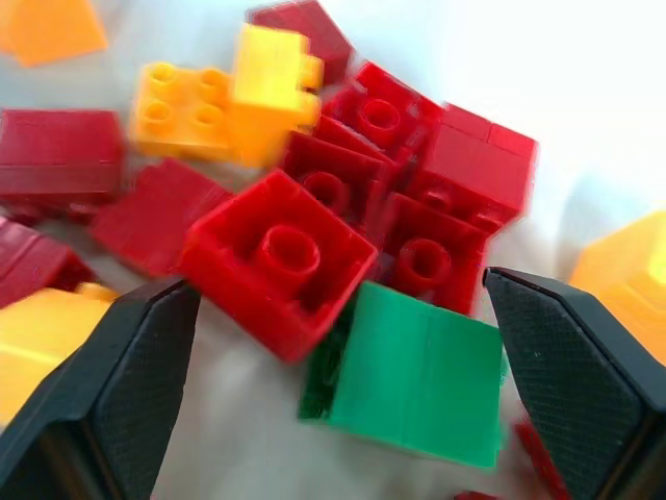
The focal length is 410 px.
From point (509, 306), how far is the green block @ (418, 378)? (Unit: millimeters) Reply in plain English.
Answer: It's about 25 millimeters.
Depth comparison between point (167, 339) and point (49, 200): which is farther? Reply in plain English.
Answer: point (49, 200)
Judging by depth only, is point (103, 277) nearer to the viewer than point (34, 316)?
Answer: no
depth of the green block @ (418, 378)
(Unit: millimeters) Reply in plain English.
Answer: Around 92 millimeters.
